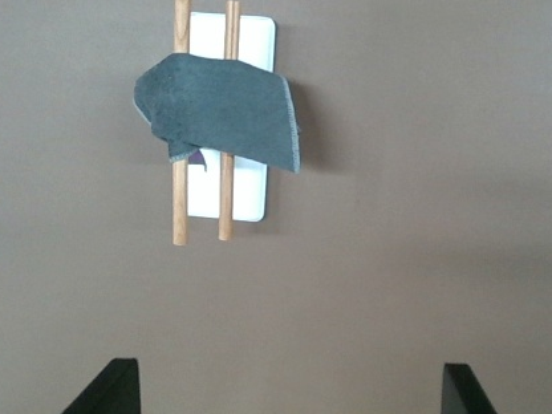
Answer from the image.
Q: From the wrist camera view, how far is the wooden rod at pixel (x=234, y=8) from the fingertips in mm?
A: 417 millimeters
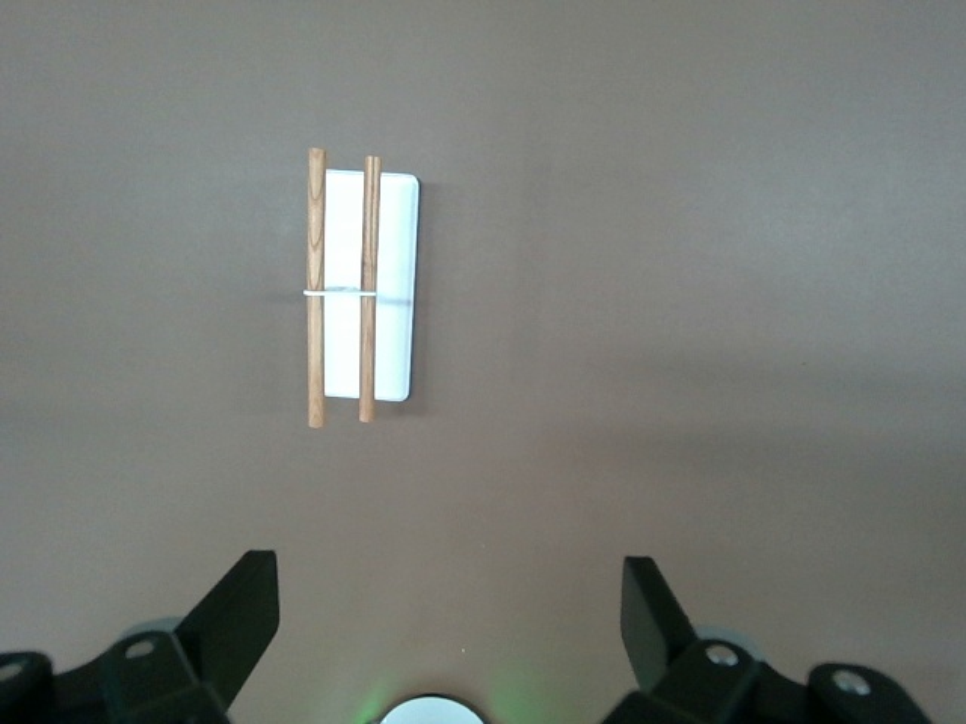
Q: From the wrist camera view, how far is the wooden rod at pixel (x=373, y=165) from the fingertips in mm?
A: 429 millimeters
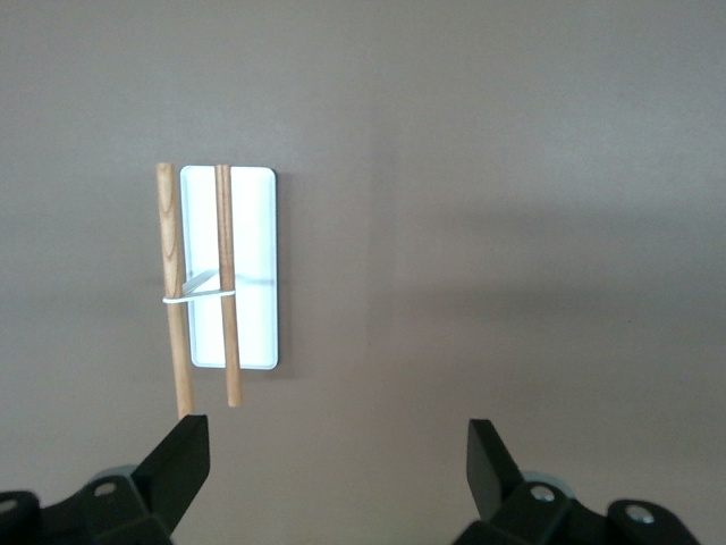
Q: From the wrist camera view, how far is the wooden rod at pixel (x=167, y=187) from the fingertips in mm?
A: 300 millimeters
